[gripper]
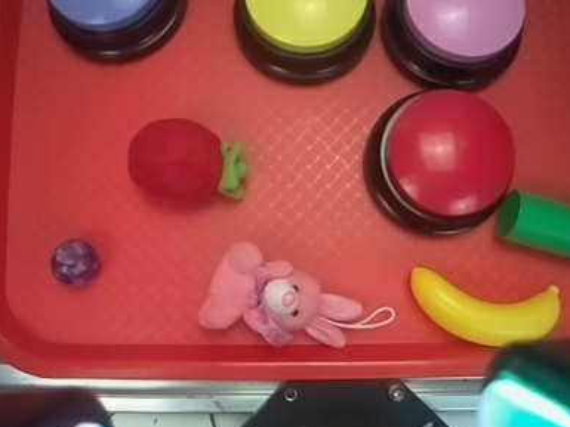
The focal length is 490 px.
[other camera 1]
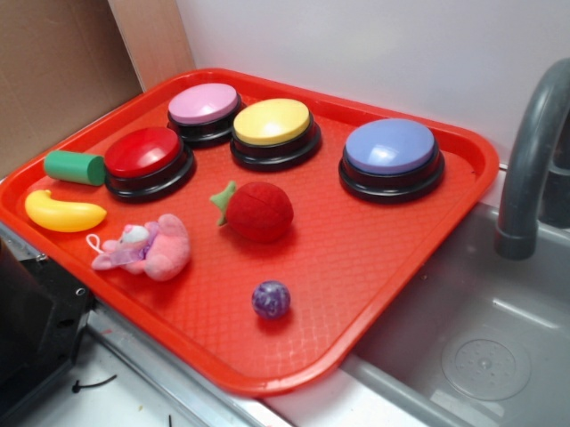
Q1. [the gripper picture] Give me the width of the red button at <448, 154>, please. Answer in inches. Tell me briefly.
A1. Approximately 2.8 in.

